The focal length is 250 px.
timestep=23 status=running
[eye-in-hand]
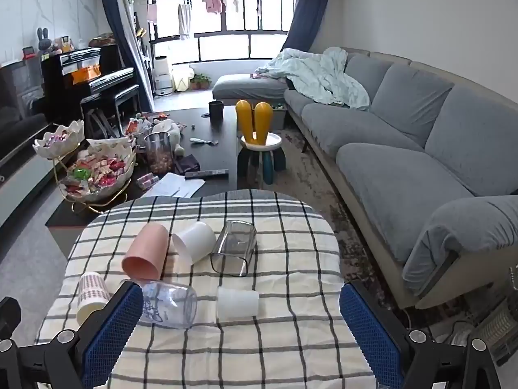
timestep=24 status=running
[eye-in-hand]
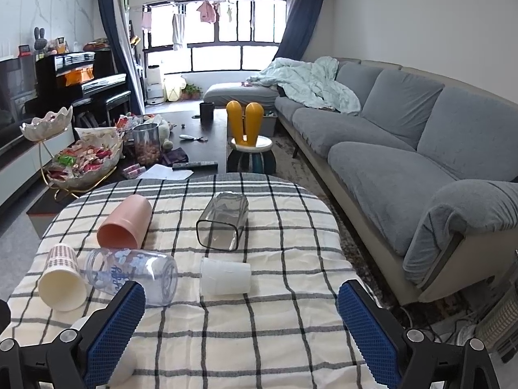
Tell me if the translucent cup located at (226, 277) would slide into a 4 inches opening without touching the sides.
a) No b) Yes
b

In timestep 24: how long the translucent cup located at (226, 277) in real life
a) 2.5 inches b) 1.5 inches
a

